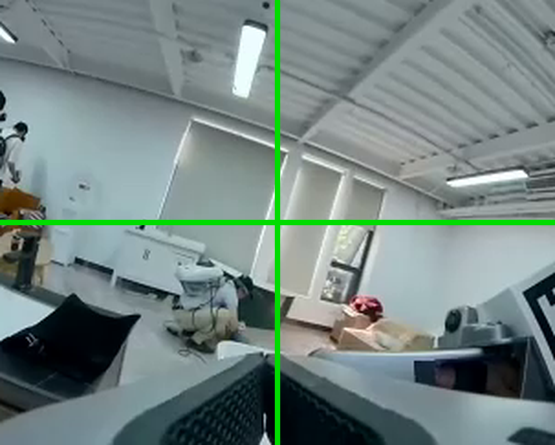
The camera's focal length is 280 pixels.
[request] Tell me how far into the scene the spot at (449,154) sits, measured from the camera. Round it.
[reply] 11 feet
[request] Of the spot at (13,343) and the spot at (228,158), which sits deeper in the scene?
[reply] the spot at (228,158)
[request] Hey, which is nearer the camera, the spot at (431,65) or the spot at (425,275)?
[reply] the spot at (431,65)
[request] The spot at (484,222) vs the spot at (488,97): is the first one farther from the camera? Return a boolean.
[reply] true
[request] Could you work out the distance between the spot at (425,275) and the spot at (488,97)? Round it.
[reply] 12 feet
